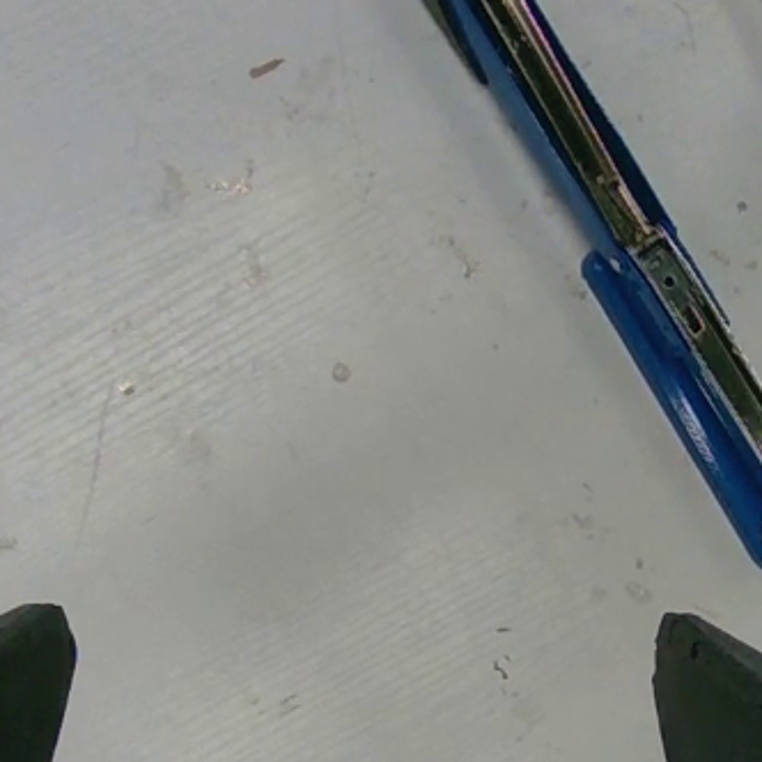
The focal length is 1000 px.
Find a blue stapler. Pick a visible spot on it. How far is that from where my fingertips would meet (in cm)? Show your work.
Where the fingertips would meet: pixel (359, 630), depth ≈ 14.9 cm
Blue stapler: pixel (646, 281), depth ≈ 35.2 cm
Forward = object depth − fingertip depth = 35.2 − 14.9 = 20.3 cm
Right of the fingertips ≈ 9.5 cm
Down from the fingertips ≈ -10.1 cm
Straight-line distance = √(forward² + right² + down²) = √(20.3² + 9.5² + (-10.1)²) = 24.6 cm
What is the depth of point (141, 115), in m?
0.347
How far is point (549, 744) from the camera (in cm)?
39.8
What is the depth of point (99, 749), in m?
0.374
